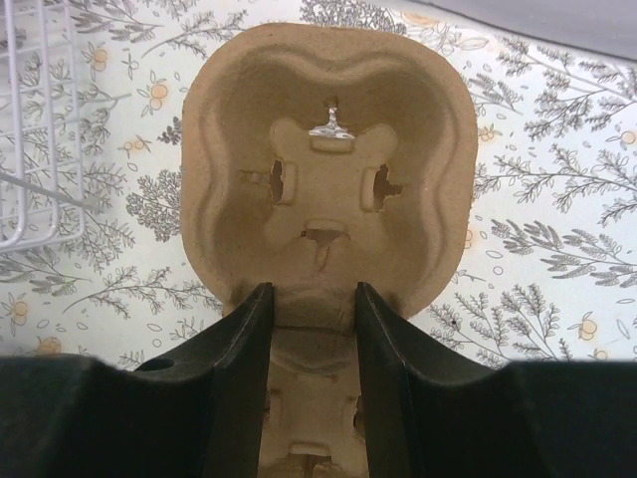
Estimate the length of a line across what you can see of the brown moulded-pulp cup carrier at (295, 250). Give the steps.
Real span ≈ 10.0 cm
Endpoints: (186, 250), (462, 250)
Apparent span = 462 − 186 = 276 px
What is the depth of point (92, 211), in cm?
29.3
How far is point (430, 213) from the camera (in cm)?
13.9
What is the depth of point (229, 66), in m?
0.135
